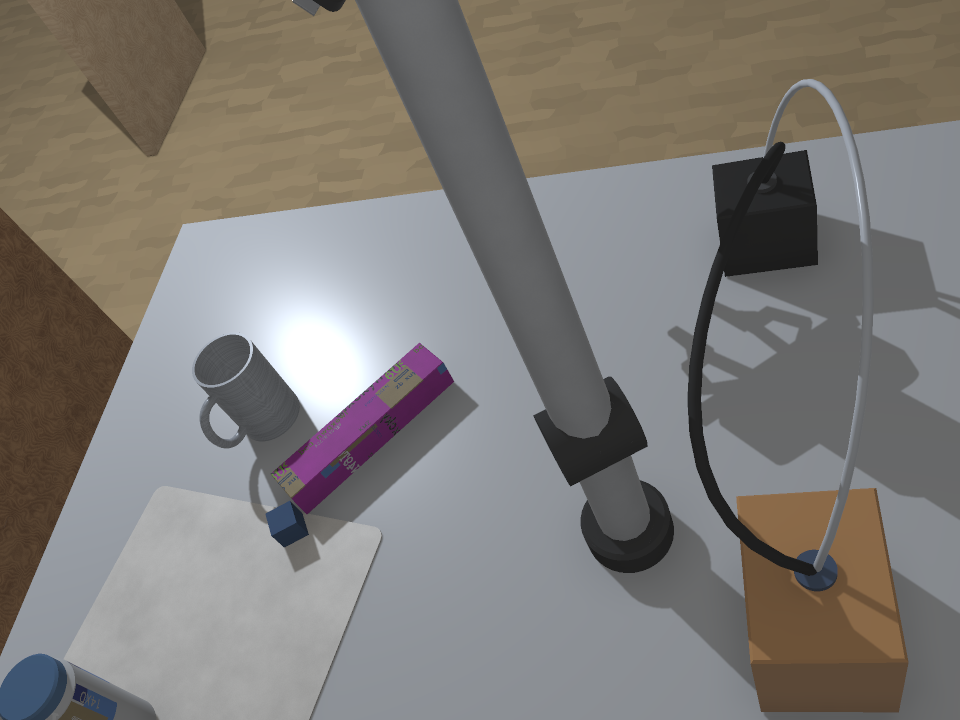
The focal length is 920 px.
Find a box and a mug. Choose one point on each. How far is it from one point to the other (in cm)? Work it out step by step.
Box: pixel (362, 428), depth ≈ 94.0 cm
Mug: pixel (245, 393), depth ≈ 95.6 cm
Gap across the image ≈ 12.9 cm
Depth gap = 95.6 − 94.0 = 1.6 cm
Total distance = √(gap across the image² + depth gap²) = √(12.9² + 1.6²) = 13.0 cm
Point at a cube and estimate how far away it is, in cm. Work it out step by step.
Position in the image: (286, 524)
Edge pixels: (278, 507), (295, 541)
Span in the image = √((295 − 278)² + (541 − 507)²) = 38 px
Physical span ≈ 3.8 cm
Distance from the camera = focal length × physical span ÷ span in the image = 920 × 3.8 ÷ 38 = 92.0 cm
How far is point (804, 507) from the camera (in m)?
0.670
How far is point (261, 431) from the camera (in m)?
1.006
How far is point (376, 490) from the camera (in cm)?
93.9
